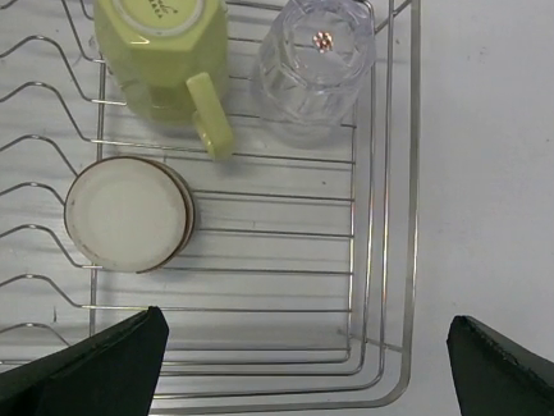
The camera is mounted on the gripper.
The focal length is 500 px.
To reach the horizontal middle of the picture, the pale yellow mug must slide right.
Since the rack at (285, 298) won't move, the pale yellow mug must go to the right in the image to meet it.
Judged by distance to the camera, the pale yellow mug versus the rack at (285, 298) is closer.
Vertical direction of the pale yellow mug from the rack at (285, 298) in the frame: up
